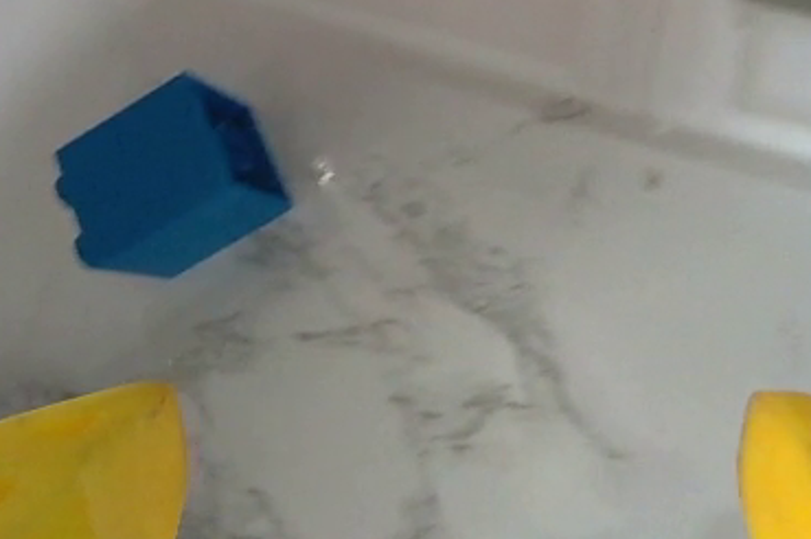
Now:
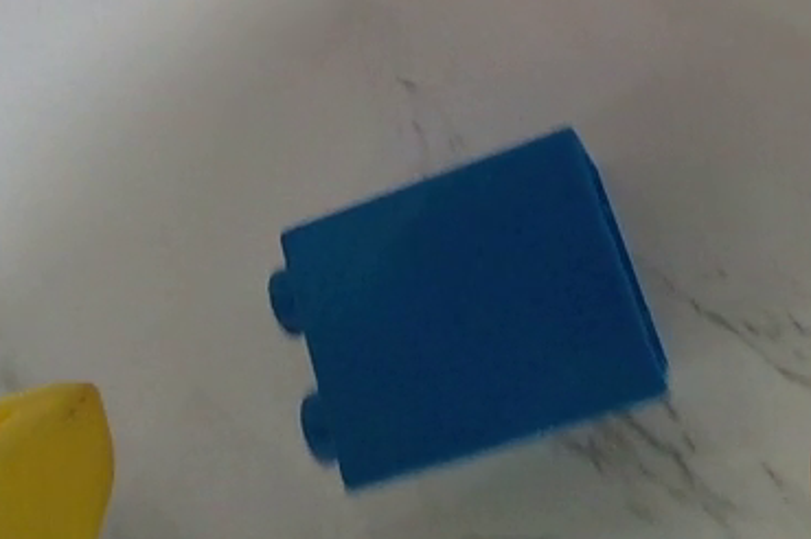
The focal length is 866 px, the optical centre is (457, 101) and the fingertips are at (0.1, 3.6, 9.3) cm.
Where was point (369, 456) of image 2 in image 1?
[105, 245]
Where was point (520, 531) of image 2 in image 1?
[224, 313]
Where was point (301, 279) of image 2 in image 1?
[70, 177]
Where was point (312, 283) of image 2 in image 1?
[73, 175]
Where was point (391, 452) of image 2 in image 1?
[116, 241]
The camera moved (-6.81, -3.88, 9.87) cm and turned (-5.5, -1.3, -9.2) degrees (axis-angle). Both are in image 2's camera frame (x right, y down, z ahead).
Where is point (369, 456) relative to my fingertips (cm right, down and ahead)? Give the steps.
In image 1: (105, 245)
Lens distortion: small
Corrected for the turn = (105, 245) rotated by (5.5, 1.3, 9.2) degrees = (119, 105)
Parallax in y = 105 − 456 = -351 px
Pixels from centre = 105 − 101 = 4 px
Depth = (focal length × move down − pixels from centre × move ahead) / parallax = (866 × (-3.88) − 4 × 9.87) / (-351) = (-3360.08 − 39.48) / (-351) = -3399.56 / (-351) = 9.7 cm
Right of the camera = (x − centre x) × depth / focal length = (369 − 457) × 9.7 / 866 = -1.0 cm
Down from the camera = (y − centre y) × depth / focal length = (456 − 101) × 9.7 / 866 = 4.0 cm
Offset = (right, down, depth) − fingertips = (-1.0, 4.0, 9.7) − (0.1, 3.6, 9.3) = (-1.1, 0.4, 0.4) cm
Between the fingers? yes
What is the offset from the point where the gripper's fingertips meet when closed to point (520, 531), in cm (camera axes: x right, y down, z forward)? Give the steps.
In image 1: (224, 313)
Lens distortion: small
Corrected for the turn = (224, 313) rotated by (5.5, 1.3, 9.2) degrees = (225, 189)
Parallax in y = 189 − 531 = -342 px
Pixels from centre = 189 − 101 = 88 px
Depth = (focal length × move down − pixels from centre × move ahead) / parallax = (866 × (-3.88) − 88 × 9.87) / (-342) = (-3360.08 − 868.56) / (-342) = -4228.64 / (-342) = 12.4 cm
Right of the camera = (x − centre x) × depth / focal length = (520 − 457) × 12.4 / 866 = 0.9 cm
Down from the camera = (y − centre y) × depth / focal length = (531 − 101) × 12.4 / 866 = 6.2 cm
Offset = (right, down, depth) − fingertips = (0.9, 6.2, 12.4) − (0.1, 3.6, 9.3) = (0.8, 2.6, 3.1) cm
Between the fingers? no
